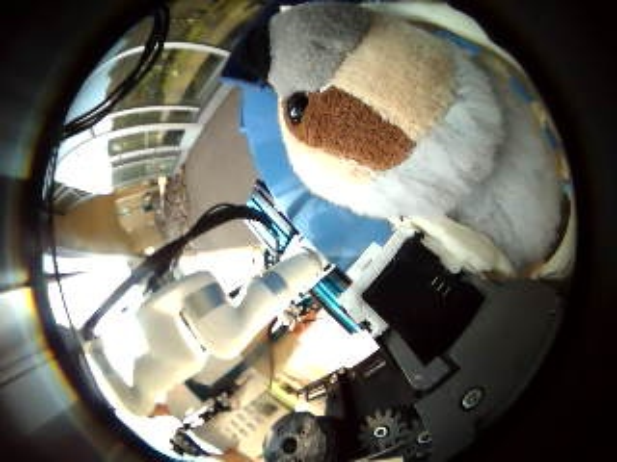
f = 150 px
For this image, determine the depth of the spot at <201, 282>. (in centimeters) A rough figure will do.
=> About 23 centimeters.
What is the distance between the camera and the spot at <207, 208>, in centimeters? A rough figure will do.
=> About 245 centimeters.
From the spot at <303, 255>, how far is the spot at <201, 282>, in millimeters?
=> About 258 millimeters.
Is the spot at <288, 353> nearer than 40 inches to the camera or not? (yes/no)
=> Yes.
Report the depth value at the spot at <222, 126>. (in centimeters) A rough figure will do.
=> About 162 centimeters.
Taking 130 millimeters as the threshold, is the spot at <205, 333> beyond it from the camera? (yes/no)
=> Yes.
